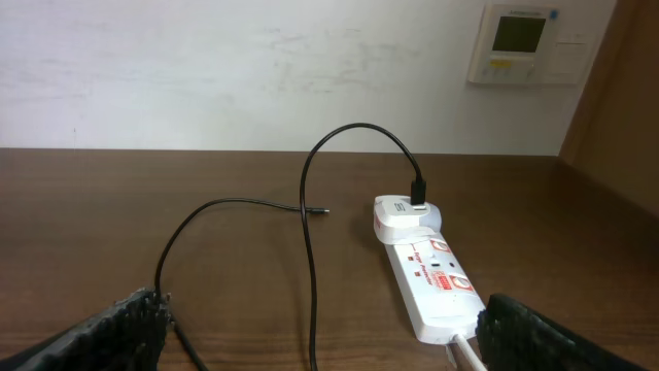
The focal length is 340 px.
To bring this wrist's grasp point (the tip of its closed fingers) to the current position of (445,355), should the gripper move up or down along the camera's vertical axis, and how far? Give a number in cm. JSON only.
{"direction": "down", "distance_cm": 10.6}

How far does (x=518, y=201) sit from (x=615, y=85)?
0.292 metres

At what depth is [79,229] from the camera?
39.5 centimetres

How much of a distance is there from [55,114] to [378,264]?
58.5cm

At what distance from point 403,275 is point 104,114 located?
0.554 meters

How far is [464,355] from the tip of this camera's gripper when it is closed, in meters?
0.222

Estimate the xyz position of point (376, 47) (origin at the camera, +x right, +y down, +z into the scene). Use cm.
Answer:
(8.4, -22.9, 55.9)

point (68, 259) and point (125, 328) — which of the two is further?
point (68, 259)

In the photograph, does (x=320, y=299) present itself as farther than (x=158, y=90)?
No

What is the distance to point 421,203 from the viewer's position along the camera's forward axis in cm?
36.9

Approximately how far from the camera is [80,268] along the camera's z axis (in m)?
0.339

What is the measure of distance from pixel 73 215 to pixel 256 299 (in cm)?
28.0

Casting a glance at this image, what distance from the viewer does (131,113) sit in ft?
1.867

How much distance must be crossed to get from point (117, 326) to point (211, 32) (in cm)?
54.2

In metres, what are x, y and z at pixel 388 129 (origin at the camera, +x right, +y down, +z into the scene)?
(0.117, -0.104, 0.630)

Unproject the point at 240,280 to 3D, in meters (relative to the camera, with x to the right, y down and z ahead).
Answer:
(-0.087, 0.097, 0.337)

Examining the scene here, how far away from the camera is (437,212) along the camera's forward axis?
0.368 meters

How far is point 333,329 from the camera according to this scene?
0.957 feet

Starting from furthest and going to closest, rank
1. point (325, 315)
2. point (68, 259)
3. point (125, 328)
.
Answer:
point (68, 259) → point (325, 315) → point (125, 328)

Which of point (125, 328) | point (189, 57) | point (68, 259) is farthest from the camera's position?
point (189, 57)

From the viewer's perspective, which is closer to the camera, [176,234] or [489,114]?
[176,234]

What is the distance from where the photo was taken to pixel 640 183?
532mm

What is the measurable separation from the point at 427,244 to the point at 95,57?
1.860 ft

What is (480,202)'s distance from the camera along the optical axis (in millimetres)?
505

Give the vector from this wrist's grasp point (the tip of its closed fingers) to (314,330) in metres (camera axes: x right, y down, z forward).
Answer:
(-0.010, 0.090, 0.191)

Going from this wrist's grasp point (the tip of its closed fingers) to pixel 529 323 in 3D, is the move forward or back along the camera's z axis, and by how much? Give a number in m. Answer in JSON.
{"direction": "back", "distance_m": 0.020}

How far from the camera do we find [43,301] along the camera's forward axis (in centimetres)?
30.0
